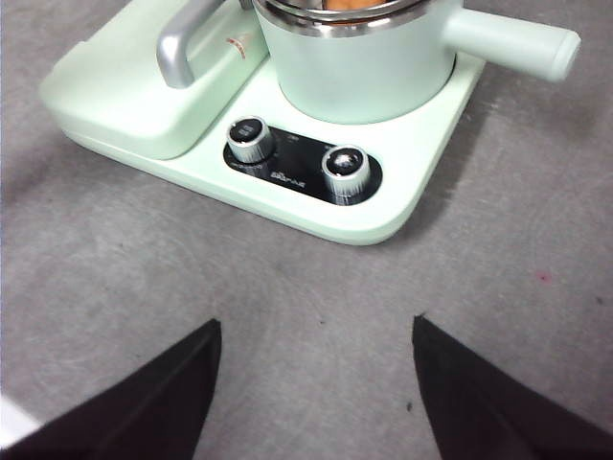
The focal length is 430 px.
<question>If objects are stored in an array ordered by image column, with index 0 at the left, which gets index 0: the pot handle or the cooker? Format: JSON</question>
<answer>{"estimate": "the cooker"}</answer>
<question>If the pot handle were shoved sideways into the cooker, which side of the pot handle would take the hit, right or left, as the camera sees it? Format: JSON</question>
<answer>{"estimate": "left"}</answer>
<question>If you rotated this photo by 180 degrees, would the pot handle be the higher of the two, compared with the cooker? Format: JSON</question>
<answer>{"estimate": "no"}</answer>
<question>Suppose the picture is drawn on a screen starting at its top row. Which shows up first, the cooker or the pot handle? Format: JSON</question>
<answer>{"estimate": "the pot handle"}</answer>
